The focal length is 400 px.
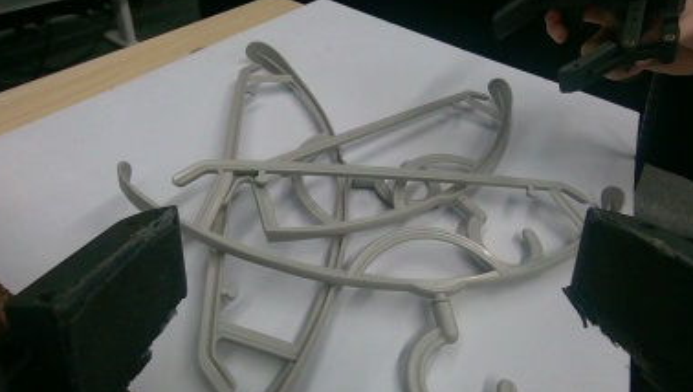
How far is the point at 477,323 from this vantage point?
0.276m

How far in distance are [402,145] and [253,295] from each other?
221 mm

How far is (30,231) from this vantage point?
0.275 m

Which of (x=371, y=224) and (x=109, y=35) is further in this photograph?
(x=109, y=35)

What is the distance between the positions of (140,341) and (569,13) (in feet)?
1.328

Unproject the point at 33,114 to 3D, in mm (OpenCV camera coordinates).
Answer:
(-310, -81, 388)

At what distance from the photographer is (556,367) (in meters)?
0.262

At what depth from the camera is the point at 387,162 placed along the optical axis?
15.17 inches

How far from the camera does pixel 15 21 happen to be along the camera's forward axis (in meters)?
1.748

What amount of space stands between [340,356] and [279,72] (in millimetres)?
331

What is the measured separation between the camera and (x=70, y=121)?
36.1 centimetres

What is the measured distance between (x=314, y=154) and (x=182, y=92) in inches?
6.56

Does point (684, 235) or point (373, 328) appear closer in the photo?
point (373, 328)

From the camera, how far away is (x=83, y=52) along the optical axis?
1772mm

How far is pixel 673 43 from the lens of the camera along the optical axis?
279 mm

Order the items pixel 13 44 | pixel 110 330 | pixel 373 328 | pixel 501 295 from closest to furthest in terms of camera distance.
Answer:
pixel 110 330
pixel 373 328
pixel 501 295
pixel 13 44

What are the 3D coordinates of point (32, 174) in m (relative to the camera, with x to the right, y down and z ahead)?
(-0.250, -0.017, 0.312)

